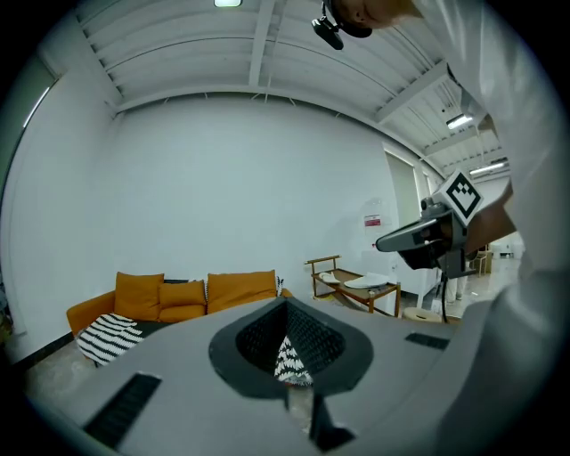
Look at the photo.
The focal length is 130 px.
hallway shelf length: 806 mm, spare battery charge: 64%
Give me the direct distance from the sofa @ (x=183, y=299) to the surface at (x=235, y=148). Around 1.44 m.
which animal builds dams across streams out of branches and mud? The beaver
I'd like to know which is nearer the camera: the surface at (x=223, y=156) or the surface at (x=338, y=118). The surface at (x=223, y=156) is the nearer one.
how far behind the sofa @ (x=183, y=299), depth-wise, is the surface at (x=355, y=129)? 0.89 m.
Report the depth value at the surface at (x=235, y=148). 1.20 m from the camera.
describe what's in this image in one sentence A fisheye view past a dark gripper shows an orange sofa with a black-and-white striped cloth, a wooden cart by a white wall, and a person on the right holding a gripper device with a marker on it.
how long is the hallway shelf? The hallway shelf is 806 mm long.
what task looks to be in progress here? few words Possibly handling a striped cloth
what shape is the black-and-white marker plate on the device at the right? It's a square, turned so it looks like a diamond.
